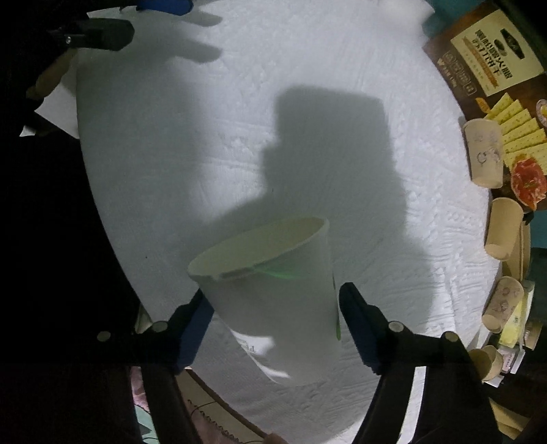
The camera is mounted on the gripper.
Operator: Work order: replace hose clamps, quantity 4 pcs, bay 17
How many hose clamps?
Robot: 4 pcs
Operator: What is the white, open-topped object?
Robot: A white cup
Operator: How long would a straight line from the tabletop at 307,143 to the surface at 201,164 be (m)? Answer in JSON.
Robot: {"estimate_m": 0.077}
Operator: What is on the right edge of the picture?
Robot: There are several corks along the right edge, next to a printed picture of food.
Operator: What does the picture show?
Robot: A white cup is tilted on a white surface near black gripper fingers, with corks and a printed food picture to the right.
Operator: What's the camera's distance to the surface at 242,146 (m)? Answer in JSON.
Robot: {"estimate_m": 0.135}
